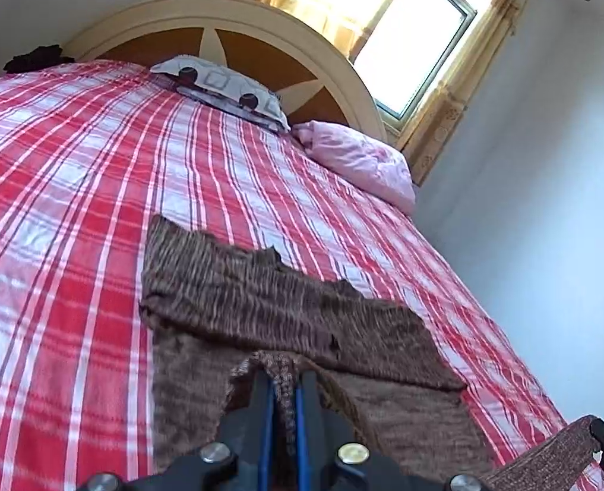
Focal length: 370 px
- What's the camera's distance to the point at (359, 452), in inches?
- The depth is 2.9 inches.
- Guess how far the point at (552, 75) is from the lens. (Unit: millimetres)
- 1853 millimetres, roughly.
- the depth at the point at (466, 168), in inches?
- Close to 88.3 inches.
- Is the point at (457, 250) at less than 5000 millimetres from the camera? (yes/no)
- yes
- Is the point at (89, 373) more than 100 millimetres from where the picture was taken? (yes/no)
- yes
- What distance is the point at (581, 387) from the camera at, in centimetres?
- Roughly 121.5 centimetres from the viewpoint.
